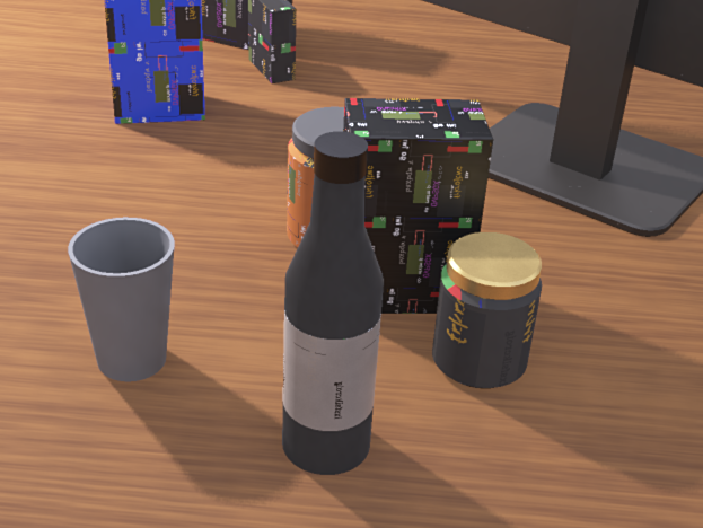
Find the distance between the box at [272, 34] and the camera. -> Approx. 44.7 inches
What's the distance to the monitor at [613, 22] from the camera position? -> Approx. 36.6 inches
does the spot at [244, 157] sit closer to the lens than the bottle at [332, 318] does -> No
camera to the spot at [579, 90] distance pls -> Approx. 38.6 inches
Estimate the camera's range to the spot at [187, 54]. -> Approx. 41.2 inches
Along the viewing direction, how far away is the spot at [84, 244]? -> Approx. 28.9 inches
